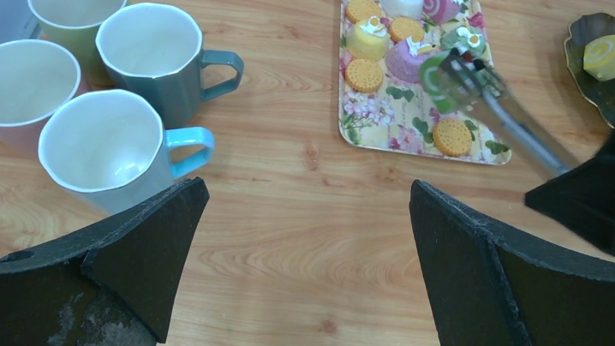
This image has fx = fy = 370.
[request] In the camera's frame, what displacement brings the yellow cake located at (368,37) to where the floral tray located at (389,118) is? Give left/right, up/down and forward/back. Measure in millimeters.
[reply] right 22 millimeters, then down 103 millimeters, then back 16 millimeters
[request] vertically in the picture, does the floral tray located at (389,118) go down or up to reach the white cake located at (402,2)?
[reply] up
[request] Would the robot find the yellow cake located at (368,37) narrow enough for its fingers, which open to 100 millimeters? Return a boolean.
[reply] true
